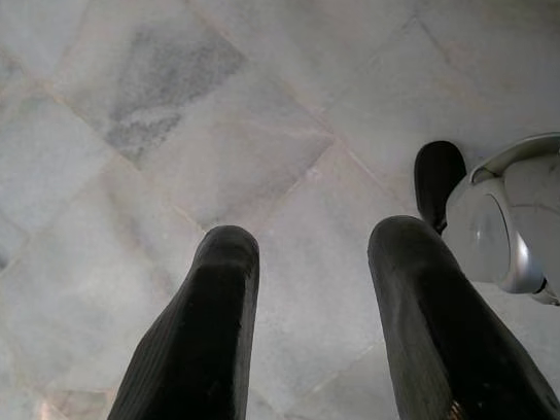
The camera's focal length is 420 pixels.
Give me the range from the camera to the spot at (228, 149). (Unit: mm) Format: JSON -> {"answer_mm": 653}
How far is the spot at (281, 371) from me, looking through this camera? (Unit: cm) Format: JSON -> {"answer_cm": 67.3}
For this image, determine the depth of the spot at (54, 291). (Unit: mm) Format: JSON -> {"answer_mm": 741}
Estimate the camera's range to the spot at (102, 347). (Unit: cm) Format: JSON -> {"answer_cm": 73.5}
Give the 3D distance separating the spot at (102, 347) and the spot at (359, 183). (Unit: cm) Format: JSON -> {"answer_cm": 52.5}
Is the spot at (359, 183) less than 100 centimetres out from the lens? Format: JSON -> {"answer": true}
